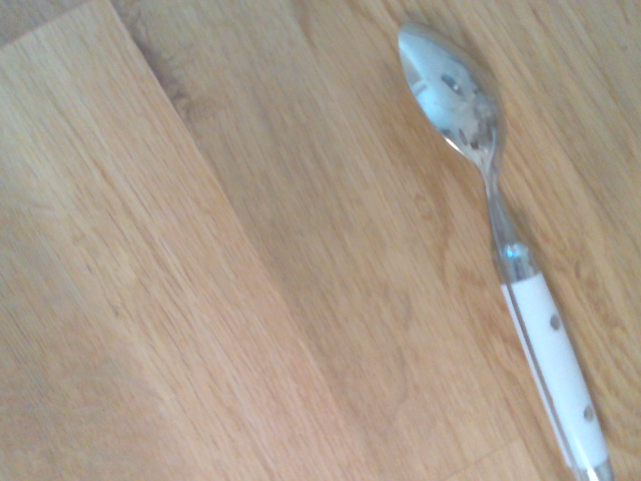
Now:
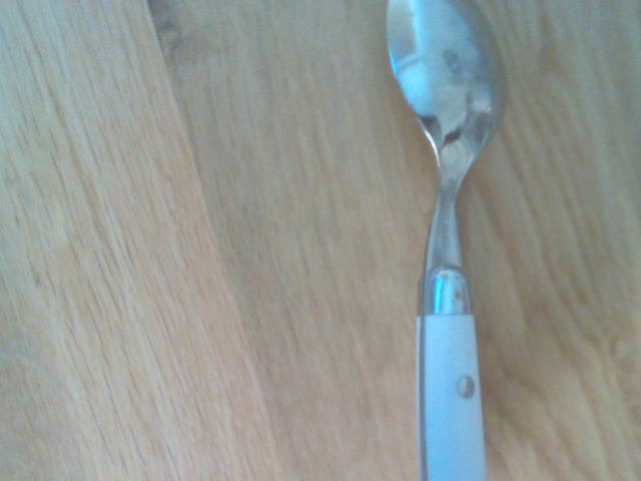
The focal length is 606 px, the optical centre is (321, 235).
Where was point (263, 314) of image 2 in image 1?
[304, 302]
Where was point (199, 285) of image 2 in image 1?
[249, 290]
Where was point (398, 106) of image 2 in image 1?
[376, 118]
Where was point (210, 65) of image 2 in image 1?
[223, 115]
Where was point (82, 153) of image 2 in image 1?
[134, 205]
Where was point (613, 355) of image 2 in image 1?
[576, 275]
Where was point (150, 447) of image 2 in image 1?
[237, 427]
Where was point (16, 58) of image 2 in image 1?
[63, 140]
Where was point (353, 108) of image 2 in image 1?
[341, 127]
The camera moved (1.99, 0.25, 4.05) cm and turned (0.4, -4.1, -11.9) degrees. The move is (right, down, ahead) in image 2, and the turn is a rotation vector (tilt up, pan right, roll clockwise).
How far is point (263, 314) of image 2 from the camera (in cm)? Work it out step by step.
In image 1: (304, 302)
Lens distortion: small
Without the rotation = (304, 302) rotated by (-0.4, 4.1, 11.9) degrees = (333, 306)
Disparity in x = 333 - 263 = 70 px
Pixels from centre = 333 - 321 = 12 px
Depth = (focal length * move right - pixels from centre * move ahead) / disparity = (606 * 1.99 - 12 * 4.05) / 70 = (1205.94 - 48.6) / 70 = 1157.34 / 70 = 16.5 cm
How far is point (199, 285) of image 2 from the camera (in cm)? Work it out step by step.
In image 1: (249, 290)
Lens distortion: small
Without the rotation = (249, 290) rotated by (-0.4, 4.1, 11.9) degrees = (282, 282)
Disparity in x = 282 - 199 = 83 px
Pixels from centre = 282 - 321 = -39 px
Depth = (focal length * move right - pixels from centre * move ahead) / disparity = (606 * 1.99 - (-39) * 4.05) / 83 = (1205.94 - (-157.95)) / 83 = 1363.89 / 83 = 16.4 cm
